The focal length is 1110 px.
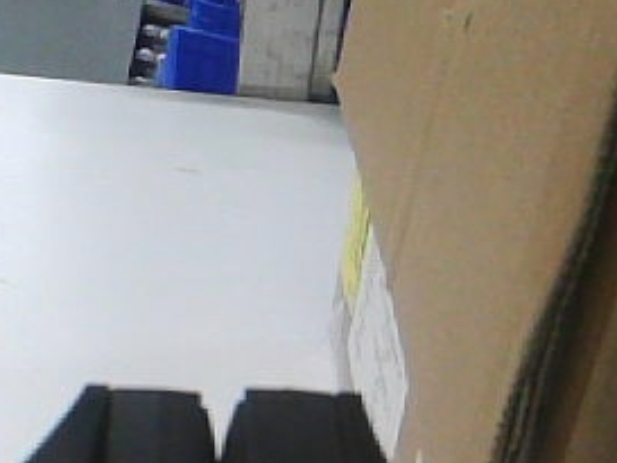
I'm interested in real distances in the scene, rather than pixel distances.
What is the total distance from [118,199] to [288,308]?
0.13 meters

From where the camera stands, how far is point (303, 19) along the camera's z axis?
73.7 cm

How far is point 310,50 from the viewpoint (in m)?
0.75

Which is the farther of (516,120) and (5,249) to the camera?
(5,249)

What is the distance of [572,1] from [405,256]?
4.68 inches

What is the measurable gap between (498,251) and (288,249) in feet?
1.19

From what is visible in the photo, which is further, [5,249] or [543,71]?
[5,249]

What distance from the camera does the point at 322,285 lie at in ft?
1.75

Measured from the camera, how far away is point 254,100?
0.74m

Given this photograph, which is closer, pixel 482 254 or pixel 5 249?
pixel 482 254

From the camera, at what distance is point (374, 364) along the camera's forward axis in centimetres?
34.7

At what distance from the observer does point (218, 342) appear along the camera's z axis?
0.47 m

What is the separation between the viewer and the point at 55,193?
1.895 feet

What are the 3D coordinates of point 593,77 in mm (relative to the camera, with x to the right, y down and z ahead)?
(39, -21, 160)

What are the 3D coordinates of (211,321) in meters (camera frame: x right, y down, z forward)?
(-0.043, 0.040, 0.489)

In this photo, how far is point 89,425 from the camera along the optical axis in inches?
4.02

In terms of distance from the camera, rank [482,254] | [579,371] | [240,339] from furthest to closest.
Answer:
[240,339] → [482,254] → [579,371]

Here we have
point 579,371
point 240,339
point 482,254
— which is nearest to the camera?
point 579,371

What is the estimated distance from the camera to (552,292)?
0.549 feet

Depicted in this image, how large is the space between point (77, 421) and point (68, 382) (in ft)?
1.11

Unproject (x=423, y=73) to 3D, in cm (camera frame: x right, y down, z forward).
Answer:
(2.9, -4.0, 28.9)

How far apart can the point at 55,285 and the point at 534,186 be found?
1.145ft
